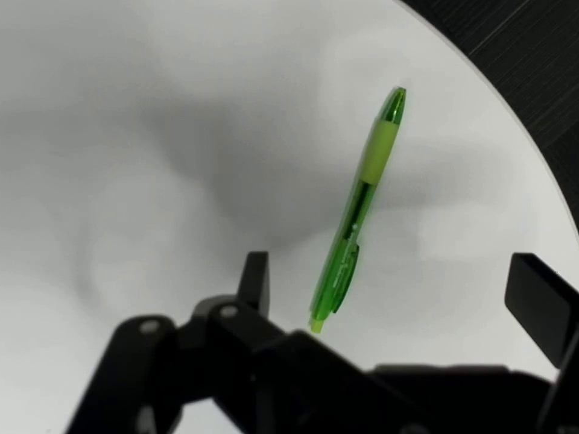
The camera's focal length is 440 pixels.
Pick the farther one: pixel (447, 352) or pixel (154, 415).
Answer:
Pixel (447, 352)
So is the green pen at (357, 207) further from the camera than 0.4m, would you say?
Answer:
Nope
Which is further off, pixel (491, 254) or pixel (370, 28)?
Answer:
Pixel (491, 254)
